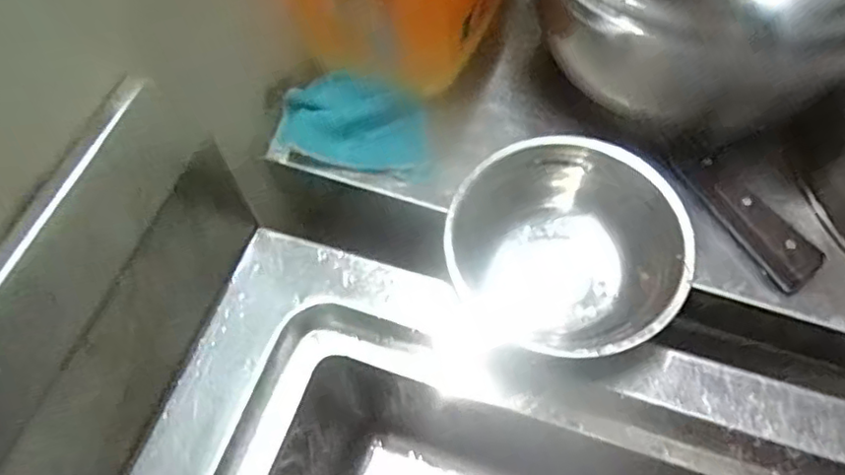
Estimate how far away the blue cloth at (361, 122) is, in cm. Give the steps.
Opposite edges: (283, 104), (428, 140)
True span ≈ 11.8 cm
Apparent span = √((428 − 283)² + (140 − 104)²) = 149 px
Focal length ≈ 620 px
Distance = focal length × true span / apparent span = 620 × 11.8 / 149 = 49.1 cm
